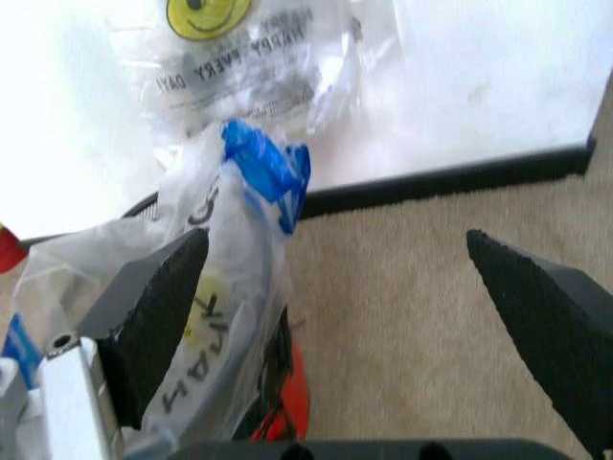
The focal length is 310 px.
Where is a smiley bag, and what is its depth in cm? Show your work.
Pixel: (269, 62)
Edges: (124, 73), (356, 73)
Span in the image = 356 - 124 = 232 px
True span ≈ 32.7 cm
Distance from the camera = focal length · true span / span in the image = 310 · 32.7 / 232 = 43.7 cm
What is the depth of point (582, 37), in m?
0.413
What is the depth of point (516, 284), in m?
0.092
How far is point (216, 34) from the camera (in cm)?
40.4
